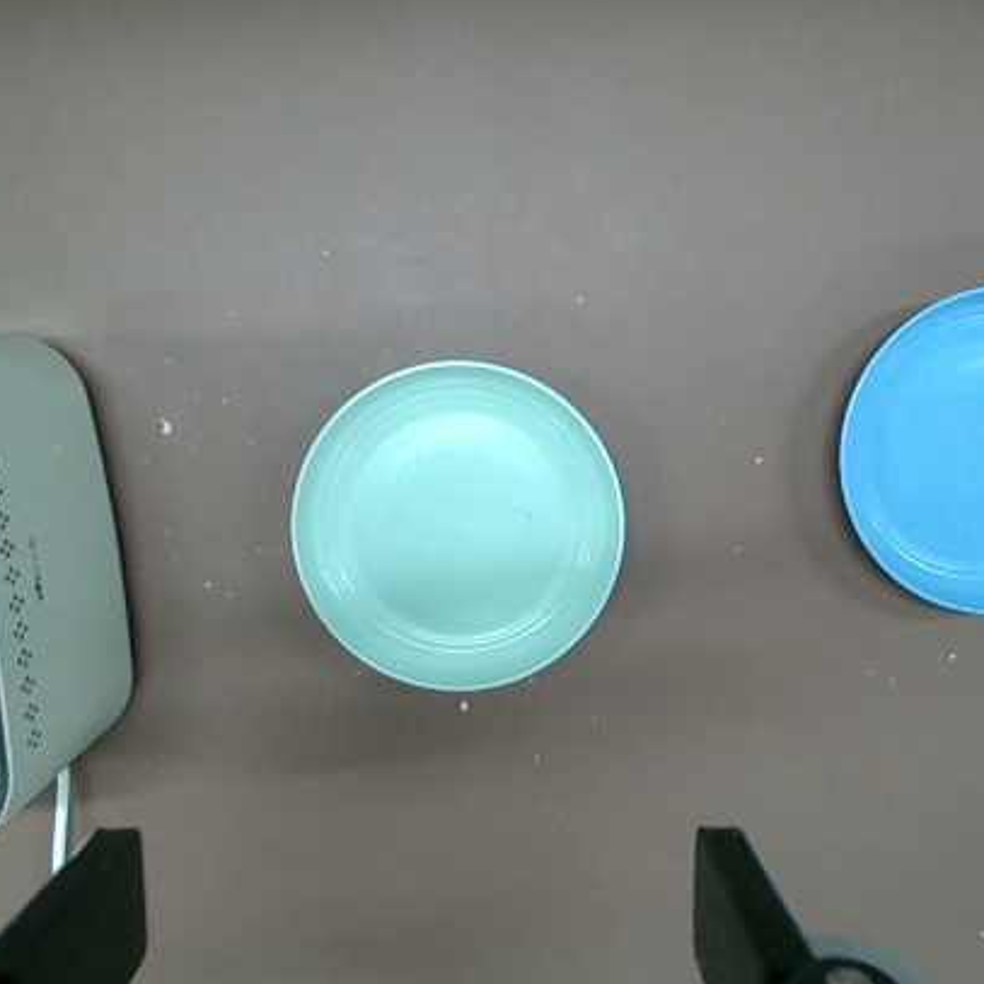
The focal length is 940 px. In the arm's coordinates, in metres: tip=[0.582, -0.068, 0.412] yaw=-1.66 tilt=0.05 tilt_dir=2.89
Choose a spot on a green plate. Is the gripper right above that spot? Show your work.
Green plate: at (460, 501)
Spot straight below the gripper: (470, 504)
Offset right in the picture ≈ -0.006 m
Offset up in the picture ≈ 0.002 m
Picture right, in the arm's axes = (cos(yaw), sin(yaw)) = (cos(-1.66), sin(-1.66)) = (-0.089, -0.996)
Picture up, in the arm's axes = (-sin(yaw), cos(yaw)) = (0.996, -0.089)
Move = offset right * picture right + offset up * picture up = -0.006 * (-0.089, -0.996) + 0.002 * (0.996, -0.089) = (0.003, 0.006) m
New position = tip + move = (0.582, -0.068) + (0.003, 0.006) = (0.585, -0.062) m
Length of the move = sqrt(0.003^2 + 0.006^2) = 0.007 m
Lined up (within 0.02 m)? 0.007 < 0.02, so yes
